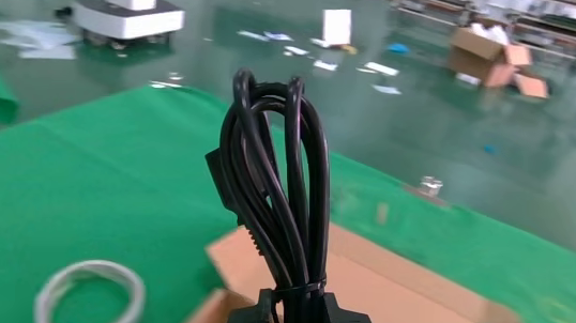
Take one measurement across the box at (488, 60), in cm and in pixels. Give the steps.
Real span: about 60.5 cm
Endpoints: (452, 49), (515, 69)
Apparent span = sqrt((515 - 452)^2 + (69 - 49)^2) = 66 px
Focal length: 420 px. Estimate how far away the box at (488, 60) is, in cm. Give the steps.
Distance from the camera = focal length * real span / apparent span = 420 * 60.5 / 66 = 385.0 cm
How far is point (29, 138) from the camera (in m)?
0.596
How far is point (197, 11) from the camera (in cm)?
448.6
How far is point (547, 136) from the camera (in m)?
3.414
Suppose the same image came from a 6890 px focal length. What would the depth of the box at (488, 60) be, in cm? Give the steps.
Distance from the camera = focal length * real span / apparent span = 6890 * 60.5 / 66 = 6315.8 cm
